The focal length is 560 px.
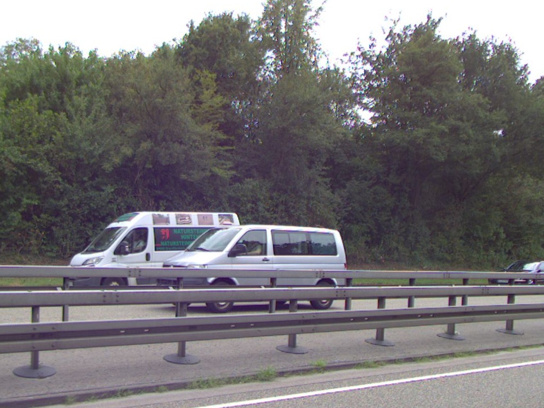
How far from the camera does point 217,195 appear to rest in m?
28.3

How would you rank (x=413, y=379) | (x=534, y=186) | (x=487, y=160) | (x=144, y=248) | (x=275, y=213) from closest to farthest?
1. (x=413, y=379)
2. (x=144, y=248)
3. (x=275, y=213)
4. (x=487, y=160)
5. (x=534, y=186)

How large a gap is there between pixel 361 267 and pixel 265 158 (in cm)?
2064

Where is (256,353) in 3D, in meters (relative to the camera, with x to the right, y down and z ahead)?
(-0.22, 2.03, 7.82)

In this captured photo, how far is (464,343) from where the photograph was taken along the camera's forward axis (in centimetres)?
1008

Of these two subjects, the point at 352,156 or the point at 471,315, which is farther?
the point at 352,156

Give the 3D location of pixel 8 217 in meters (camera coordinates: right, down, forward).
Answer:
(-10.56, 0.46, 21.22)

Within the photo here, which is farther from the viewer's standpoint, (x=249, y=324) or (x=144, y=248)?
(x=144, y=248)

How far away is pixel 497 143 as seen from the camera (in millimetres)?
40519

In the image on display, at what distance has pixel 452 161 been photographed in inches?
1673

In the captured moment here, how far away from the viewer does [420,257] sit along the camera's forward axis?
1578 inches

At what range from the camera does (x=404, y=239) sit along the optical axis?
39.4 m

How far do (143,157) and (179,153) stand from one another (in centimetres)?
165

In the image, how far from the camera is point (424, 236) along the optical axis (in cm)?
4123

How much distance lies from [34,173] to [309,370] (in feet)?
66.8

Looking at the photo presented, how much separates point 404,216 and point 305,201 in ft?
33.4

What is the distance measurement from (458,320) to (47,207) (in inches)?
678

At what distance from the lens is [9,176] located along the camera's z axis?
2167 centimetres

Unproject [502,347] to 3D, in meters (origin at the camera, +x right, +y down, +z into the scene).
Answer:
(4.01, 2.46, 10.41)

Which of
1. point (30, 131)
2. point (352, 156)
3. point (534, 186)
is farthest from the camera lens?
point (534, 186)

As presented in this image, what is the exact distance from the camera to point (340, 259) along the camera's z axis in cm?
1422

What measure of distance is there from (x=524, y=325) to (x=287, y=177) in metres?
19.9
